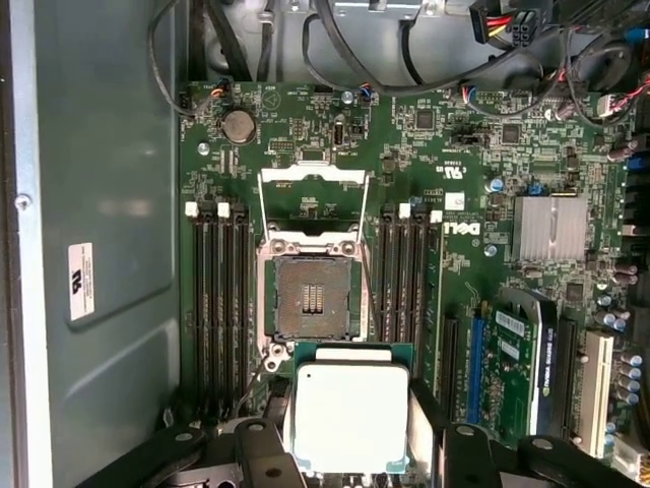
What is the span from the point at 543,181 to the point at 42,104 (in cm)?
28.1

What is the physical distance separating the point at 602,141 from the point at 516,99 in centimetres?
6.6

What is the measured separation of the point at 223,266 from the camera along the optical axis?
27.2 centimetres

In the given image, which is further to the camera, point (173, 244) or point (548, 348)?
point (173, 244)

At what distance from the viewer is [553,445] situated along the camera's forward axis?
0.101 metres

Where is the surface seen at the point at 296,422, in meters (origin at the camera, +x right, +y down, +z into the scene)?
(-0.010, 0.063, 0.148)

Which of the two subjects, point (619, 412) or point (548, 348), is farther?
point (619, 412)

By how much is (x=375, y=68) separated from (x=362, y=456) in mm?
240

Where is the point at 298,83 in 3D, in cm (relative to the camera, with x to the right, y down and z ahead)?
(-1.6, -11.1, 26.6)

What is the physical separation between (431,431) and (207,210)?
0.192 metres

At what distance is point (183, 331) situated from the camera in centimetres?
27.9

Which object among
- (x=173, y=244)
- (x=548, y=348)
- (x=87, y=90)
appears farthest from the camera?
(x=173, y=244)

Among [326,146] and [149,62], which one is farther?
[326,146]

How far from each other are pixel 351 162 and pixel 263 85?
7.7 centimetres

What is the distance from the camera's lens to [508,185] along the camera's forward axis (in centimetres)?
27.3

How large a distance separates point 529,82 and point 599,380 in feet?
0.691

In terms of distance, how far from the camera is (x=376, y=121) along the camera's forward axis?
0.880ft

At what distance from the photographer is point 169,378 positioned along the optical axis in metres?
0.273

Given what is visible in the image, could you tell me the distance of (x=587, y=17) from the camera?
0.715ft

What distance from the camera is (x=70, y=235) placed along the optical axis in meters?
0.156

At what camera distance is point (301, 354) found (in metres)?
0.149

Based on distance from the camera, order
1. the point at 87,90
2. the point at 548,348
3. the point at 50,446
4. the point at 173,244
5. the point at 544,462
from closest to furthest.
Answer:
the point at 544,462, the point at 50,446, the point at 87,90, the point at 548,348, the point at 173,244

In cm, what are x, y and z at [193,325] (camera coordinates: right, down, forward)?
(-8.8, 5.1, 27.4)
